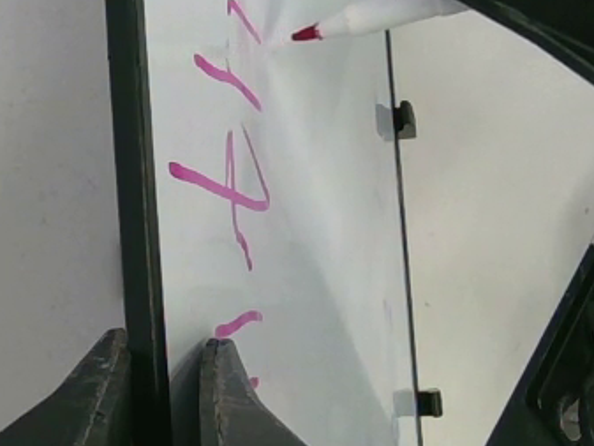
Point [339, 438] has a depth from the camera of 24.2 cm.
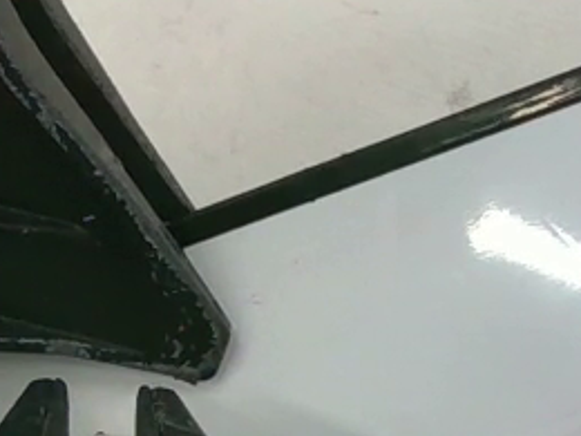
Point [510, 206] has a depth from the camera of 18.5 cm.
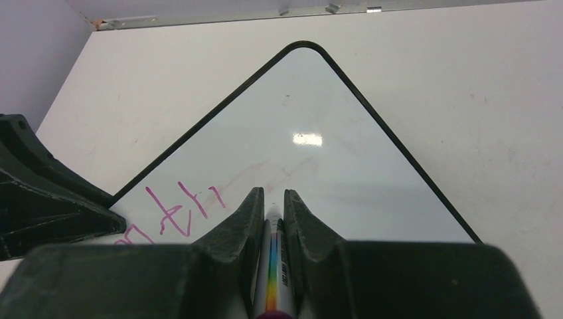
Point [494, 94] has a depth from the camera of 37.9 cm.
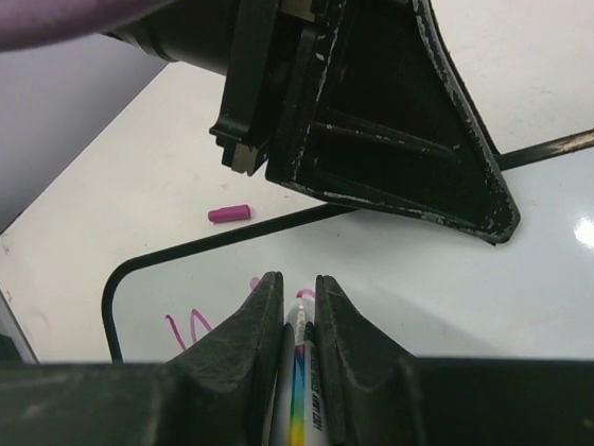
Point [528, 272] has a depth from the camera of 16.0 cm.
